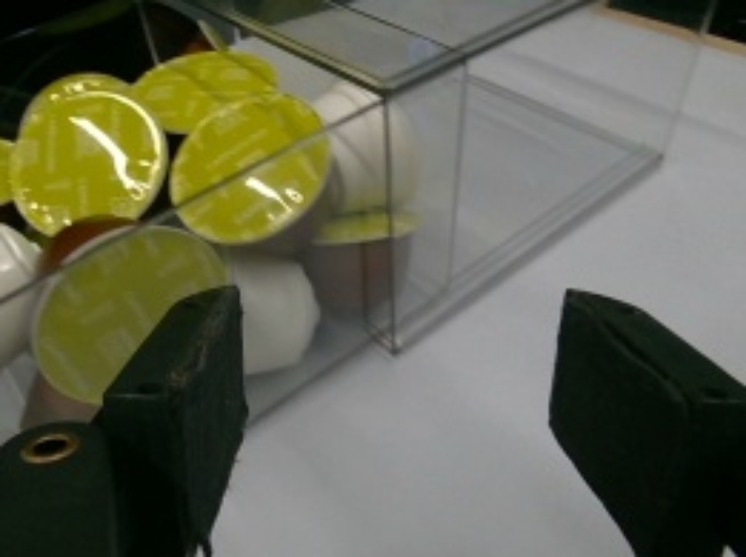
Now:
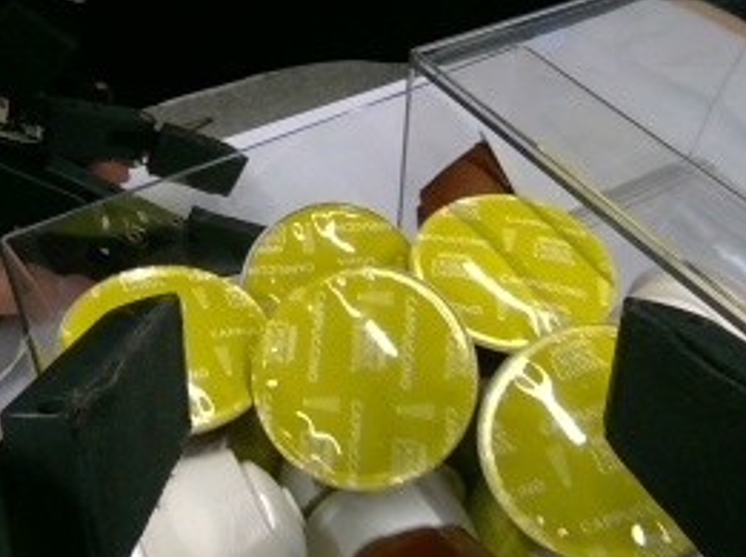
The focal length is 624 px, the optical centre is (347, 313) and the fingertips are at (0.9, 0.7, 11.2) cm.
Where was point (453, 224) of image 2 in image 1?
[165, 72]
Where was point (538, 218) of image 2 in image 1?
[229, 60]
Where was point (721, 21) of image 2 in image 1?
out of view
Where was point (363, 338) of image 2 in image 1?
[83, 136]
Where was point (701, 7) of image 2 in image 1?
out of view
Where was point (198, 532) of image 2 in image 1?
out of view
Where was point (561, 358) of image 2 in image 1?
[220, 122]
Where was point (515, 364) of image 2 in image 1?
[191, 136]
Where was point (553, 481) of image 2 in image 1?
[216, 199]
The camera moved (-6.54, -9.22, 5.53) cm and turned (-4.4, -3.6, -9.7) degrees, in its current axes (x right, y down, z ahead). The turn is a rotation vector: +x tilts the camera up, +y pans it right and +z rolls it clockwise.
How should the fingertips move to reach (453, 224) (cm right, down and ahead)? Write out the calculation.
Same point in image 1: (165, 72)
Lens distortion: small
Without the rotation = (165, 72) rotated by (4.4, 3.6, 9.7) degrees = (249, -6)
Disparity in y = -6 - 224 = -230 px
Pixels from centre = -6 - 313 = -319 px
Depth = (focal length * move down - pixels from centre * move ahead) / disparity = (624 * (-9.22) - (-319) * 5.53) / (-230) = (-5753.28 - (-1764.07)) / (-230) = -3989.21 / (-230) = 17.3 cm
Right of the camera = (x - centre x) * depth / focal length = (453 - 347) * 17.3 / 624 = 2.9 cm
Down from the camera = (y - centre y) * depth / focal length = (224 - 313) * 17.3 / 624 = -2.5 cm
From the fingertips = (right, down, depth) - fingertips = (2.9, -2.5, 17.3) - (0.9, 0.7, 11.2) = (2.0, -3.2, 6.1) cm
Would the fingertips close on that exact spot? no
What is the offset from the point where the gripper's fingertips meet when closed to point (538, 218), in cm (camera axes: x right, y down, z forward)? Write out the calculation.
Same point in image 1: (229, 60)
Lens distortion: small
Without the rotation = (229, 60) rotated by (4.4, 3.6, 9.7) degrees = (315, -9)
Disparity in y = -9 - 218 = -227 px
Pixels from centre = -9 - 313 = -322 px
Depth = (focal length * move down - pixels from centre * move ahead) / disparity = (624 * (-9.22) - (-322) * 5.53) / (-227) = (-5753.28 - (-1780.66)) / (-227) = -3972.62 / (-227) = 17.5 cm
Right of the camera = (x - centre x) * depth / focal length = (538 - 347) * 17.5 / 624 = 5.4 cm
Down from the camera = (y - centre y) * depth / focal length = (218 - 313) * 17.5 / 624 = -2.7 cm
From the fingertips = (right, down, depth) - fingertips = (5.4, -2.7, 17.5) - (0.9, 0.7, 11.2) = (4.5, -3.4, 6.3) cm
Would the fingertips close on that exact spot? no
